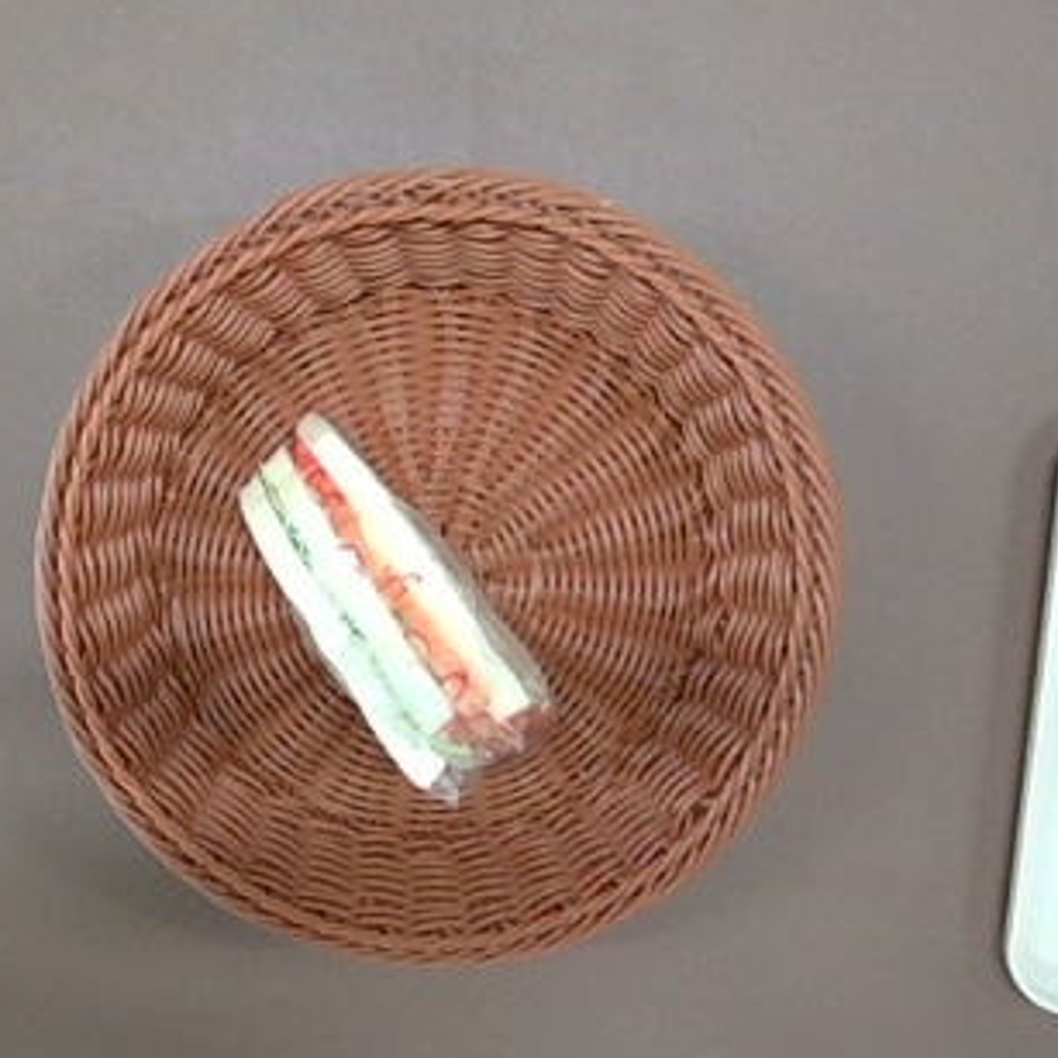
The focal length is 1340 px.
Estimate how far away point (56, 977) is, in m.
0.581
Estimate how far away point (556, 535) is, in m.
0.518
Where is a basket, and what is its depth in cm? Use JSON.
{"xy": [546, 380], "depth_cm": 51.1}
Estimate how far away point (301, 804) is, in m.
0.551
